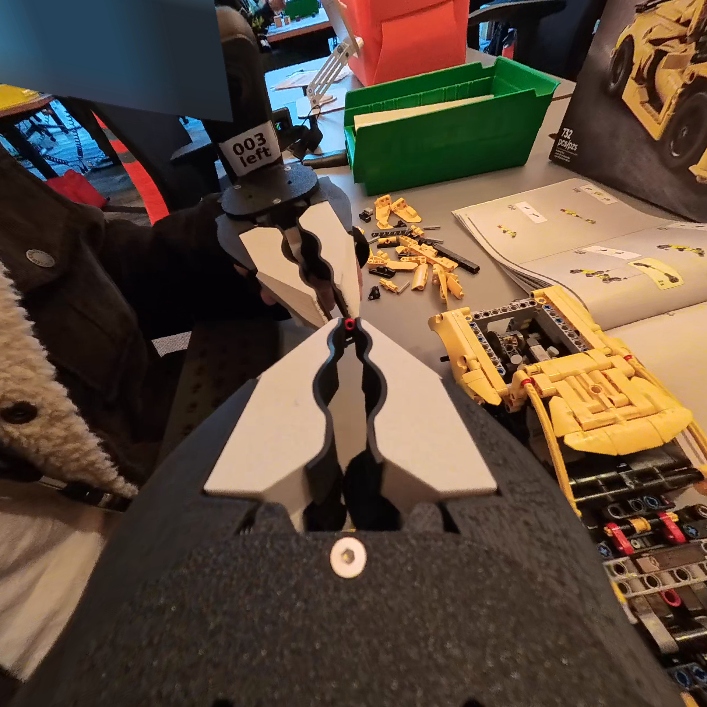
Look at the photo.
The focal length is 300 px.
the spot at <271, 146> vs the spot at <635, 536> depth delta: 48 millimetres
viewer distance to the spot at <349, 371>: 292 millimetres
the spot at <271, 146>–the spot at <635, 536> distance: 338 millimetres
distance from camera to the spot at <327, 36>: 2155 millimetres
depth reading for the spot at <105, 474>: 203 millimetres
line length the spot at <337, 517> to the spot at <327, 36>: 3111 millimetres
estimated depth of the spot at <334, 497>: 221 millimetres
